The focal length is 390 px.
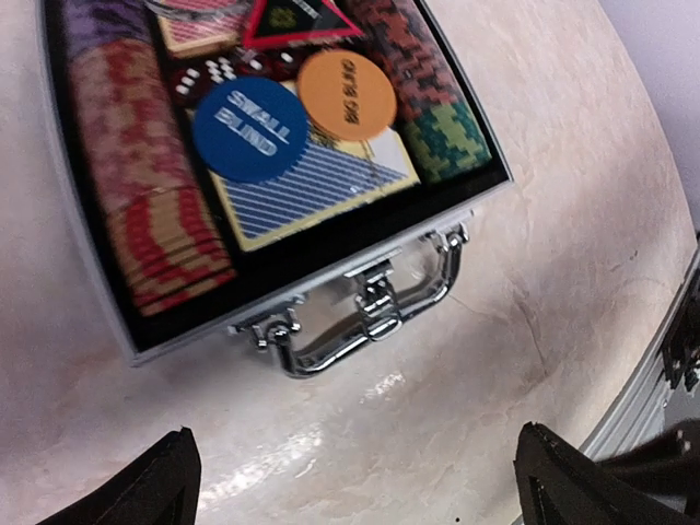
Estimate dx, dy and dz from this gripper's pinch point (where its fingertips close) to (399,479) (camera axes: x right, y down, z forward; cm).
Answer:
(2.5, 6.8, 9.5)

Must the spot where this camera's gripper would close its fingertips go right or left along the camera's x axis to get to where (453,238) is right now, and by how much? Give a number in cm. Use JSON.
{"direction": "right", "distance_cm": 4.8}

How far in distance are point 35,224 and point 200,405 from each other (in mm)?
111

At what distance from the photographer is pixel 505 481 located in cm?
21.9

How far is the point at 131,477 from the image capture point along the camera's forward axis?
65 mm

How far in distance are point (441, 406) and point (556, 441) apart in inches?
5.17

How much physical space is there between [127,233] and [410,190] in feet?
0.40

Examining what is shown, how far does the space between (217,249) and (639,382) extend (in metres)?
0.40

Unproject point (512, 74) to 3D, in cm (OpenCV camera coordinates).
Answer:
(12.6, -14.7, 26.0)

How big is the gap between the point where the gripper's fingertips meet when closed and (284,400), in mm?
83

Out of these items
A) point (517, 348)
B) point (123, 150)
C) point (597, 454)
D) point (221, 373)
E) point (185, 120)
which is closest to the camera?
point (123, 150)

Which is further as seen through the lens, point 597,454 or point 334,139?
point 597,454

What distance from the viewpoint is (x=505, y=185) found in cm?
19.3

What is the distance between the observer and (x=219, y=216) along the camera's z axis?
0.470ft

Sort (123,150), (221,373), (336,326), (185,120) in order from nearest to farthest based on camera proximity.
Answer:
(123,150) < (185,120) < (221,373) < (336,326)

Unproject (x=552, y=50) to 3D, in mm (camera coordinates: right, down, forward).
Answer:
(191, -201, 294)

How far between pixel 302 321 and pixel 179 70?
0.414 ft

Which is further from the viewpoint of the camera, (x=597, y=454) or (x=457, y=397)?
(x=597, y=454)

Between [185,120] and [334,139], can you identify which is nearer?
[185,120]

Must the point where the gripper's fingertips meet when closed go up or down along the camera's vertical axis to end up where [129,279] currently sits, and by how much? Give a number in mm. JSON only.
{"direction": "up", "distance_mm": 45}

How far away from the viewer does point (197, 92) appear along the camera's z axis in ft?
0.47

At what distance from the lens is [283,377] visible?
171 mm

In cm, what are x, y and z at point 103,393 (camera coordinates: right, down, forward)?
(-10.8, 5.6, 13.7)

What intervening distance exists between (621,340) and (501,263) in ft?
0.59

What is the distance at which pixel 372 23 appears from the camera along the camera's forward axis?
170mm

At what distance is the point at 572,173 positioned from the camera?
27.6 centimetres

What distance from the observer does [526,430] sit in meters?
0.09
